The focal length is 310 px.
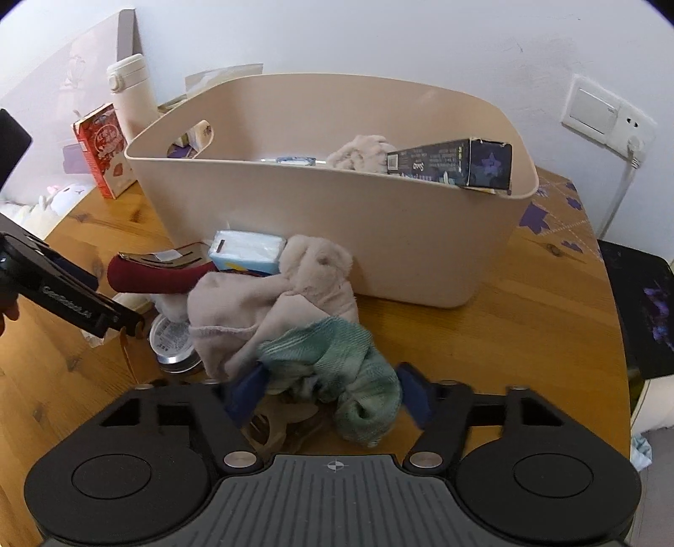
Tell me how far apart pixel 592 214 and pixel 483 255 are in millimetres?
442

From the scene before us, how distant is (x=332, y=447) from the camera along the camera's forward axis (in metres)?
0.175

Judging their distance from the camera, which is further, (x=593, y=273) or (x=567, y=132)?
(x=567, y=132)

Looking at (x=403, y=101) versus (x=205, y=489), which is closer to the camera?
(x=205, y=489)

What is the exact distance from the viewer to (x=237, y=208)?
0.181 m

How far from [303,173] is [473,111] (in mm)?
218

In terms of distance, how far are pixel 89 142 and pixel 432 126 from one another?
0.411 m

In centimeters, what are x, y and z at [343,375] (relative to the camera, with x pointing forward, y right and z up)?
(12.7, 0.4, -3.2)

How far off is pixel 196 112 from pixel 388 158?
19.7cm

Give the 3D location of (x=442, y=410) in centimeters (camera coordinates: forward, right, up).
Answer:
(7.7, 2.8, -3.0)

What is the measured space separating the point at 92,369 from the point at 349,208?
0.241m

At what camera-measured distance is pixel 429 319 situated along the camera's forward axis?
23.0cm

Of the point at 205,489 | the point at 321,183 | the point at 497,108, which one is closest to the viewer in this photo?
the point at 205,489

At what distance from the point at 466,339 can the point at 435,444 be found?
0.174 metres

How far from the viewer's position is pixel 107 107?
269mm

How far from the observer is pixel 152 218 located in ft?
1.036

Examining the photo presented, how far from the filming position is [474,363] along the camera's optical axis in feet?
0.683

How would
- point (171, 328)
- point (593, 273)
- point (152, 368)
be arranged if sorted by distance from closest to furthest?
1. point (152, 368)
2. point (171, 328)
3. point (593, 273)

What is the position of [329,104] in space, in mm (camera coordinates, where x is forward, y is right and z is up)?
(292, -6, 204)

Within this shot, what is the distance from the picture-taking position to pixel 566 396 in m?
0.186

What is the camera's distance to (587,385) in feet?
0.621

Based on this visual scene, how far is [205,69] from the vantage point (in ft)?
1.424

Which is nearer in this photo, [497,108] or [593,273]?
[497,108]
